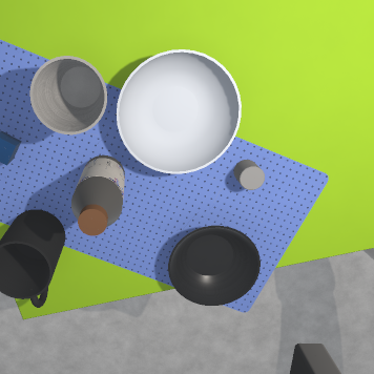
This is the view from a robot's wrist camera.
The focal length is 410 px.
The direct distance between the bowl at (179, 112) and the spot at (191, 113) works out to 1.6 cm.
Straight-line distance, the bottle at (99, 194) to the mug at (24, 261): 21.8 cm.
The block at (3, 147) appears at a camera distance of 49.2 cm.
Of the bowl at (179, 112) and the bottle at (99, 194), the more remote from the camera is the bowl.
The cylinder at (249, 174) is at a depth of 53.9 cm.
